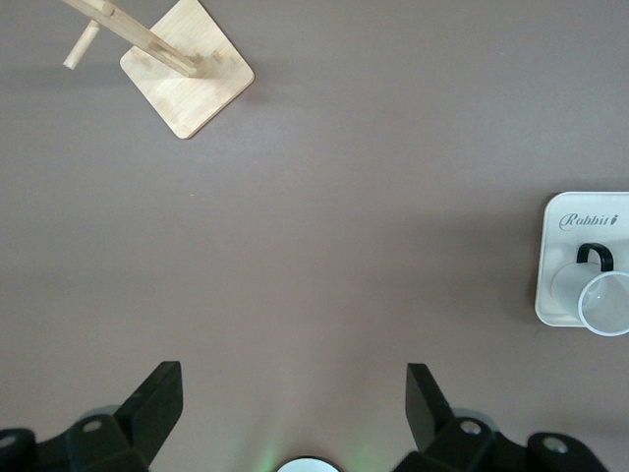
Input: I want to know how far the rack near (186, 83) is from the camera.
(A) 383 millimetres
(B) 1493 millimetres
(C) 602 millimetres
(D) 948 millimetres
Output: C
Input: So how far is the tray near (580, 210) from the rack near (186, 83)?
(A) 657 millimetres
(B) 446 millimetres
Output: A
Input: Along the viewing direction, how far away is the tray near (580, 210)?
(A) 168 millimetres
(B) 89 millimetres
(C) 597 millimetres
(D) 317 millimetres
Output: C
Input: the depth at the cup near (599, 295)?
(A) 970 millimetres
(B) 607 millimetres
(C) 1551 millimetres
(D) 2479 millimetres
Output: B
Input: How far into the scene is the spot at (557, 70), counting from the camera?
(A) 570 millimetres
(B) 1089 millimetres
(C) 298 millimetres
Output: A
